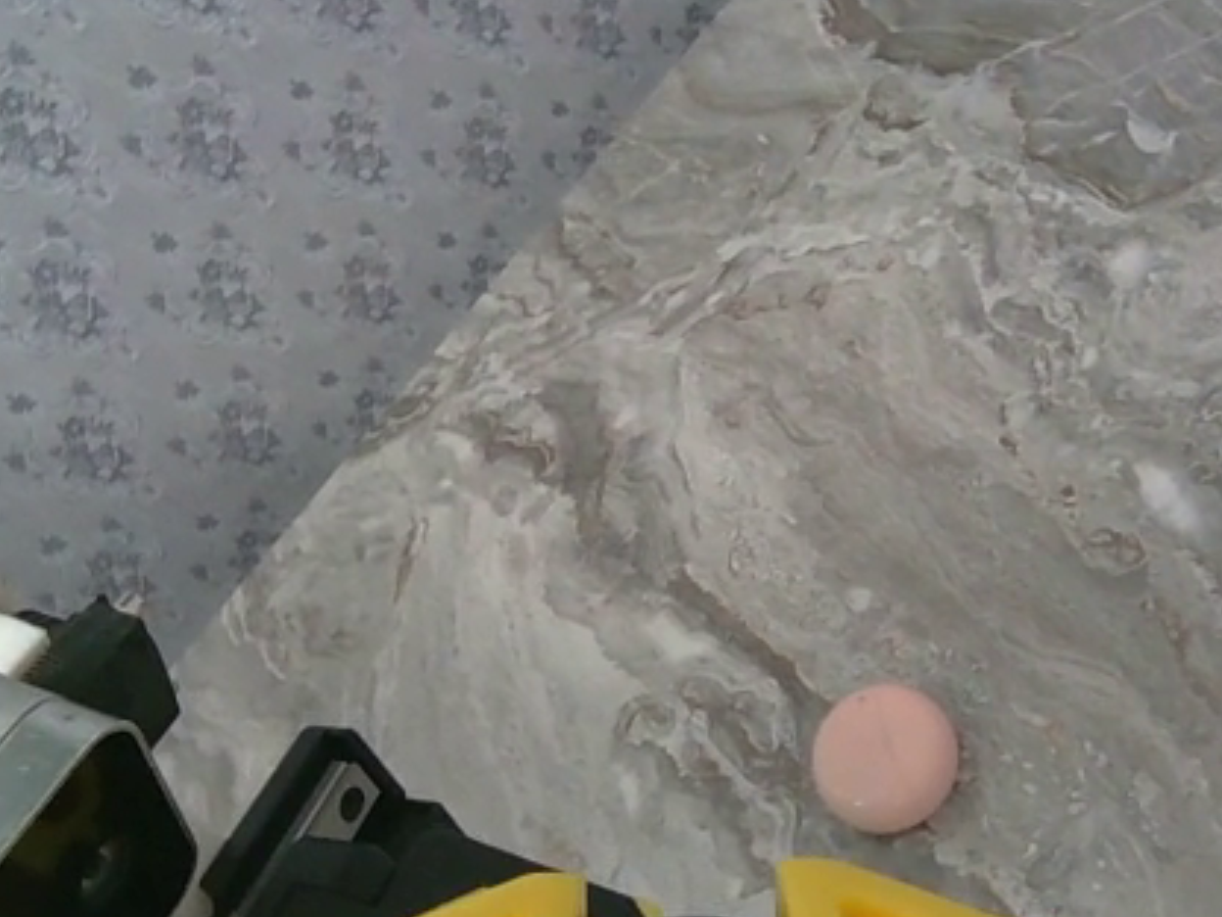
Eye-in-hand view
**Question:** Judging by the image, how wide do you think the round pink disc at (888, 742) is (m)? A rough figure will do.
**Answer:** 0.05

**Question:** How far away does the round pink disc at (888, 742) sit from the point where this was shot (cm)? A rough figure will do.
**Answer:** 38

